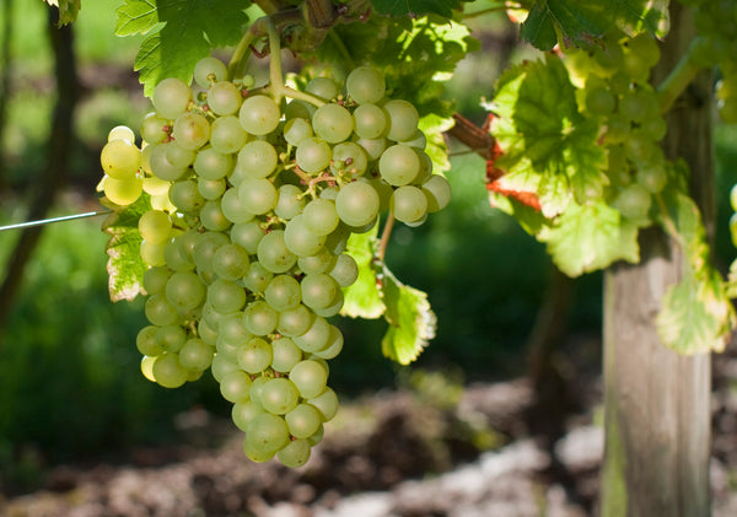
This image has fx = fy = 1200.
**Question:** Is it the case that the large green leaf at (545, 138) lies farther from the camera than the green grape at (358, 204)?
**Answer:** yes

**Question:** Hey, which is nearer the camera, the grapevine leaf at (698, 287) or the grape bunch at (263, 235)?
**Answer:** the grape bunch

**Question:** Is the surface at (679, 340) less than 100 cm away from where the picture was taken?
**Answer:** yes

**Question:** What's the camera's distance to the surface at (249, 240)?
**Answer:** 45.9 cm

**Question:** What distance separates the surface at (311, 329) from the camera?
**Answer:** 47.0 cm

